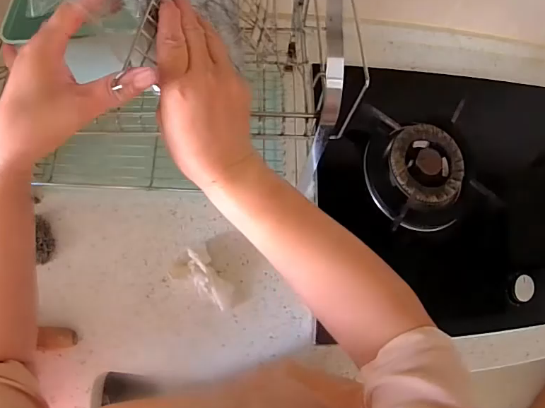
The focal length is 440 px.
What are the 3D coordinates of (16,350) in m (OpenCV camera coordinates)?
(-0.201, 0.126, 0.294)

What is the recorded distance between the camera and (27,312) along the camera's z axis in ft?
0.966

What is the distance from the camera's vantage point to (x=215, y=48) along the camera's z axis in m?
0.291

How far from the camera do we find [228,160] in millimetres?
301

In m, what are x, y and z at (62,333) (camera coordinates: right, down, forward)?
(-0.288, 0.191, 0.543)

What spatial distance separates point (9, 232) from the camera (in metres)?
0.248

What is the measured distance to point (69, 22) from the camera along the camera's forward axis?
235 millimetres

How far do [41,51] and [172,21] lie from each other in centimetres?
9.4

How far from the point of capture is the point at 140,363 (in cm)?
56.8

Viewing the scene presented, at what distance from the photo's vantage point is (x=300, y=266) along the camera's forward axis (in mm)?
326

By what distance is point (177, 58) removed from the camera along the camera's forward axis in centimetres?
27.0

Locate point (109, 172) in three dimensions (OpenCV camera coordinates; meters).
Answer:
(-0.248, -0.046, 0.630)

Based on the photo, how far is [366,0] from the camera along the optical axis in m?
0.670
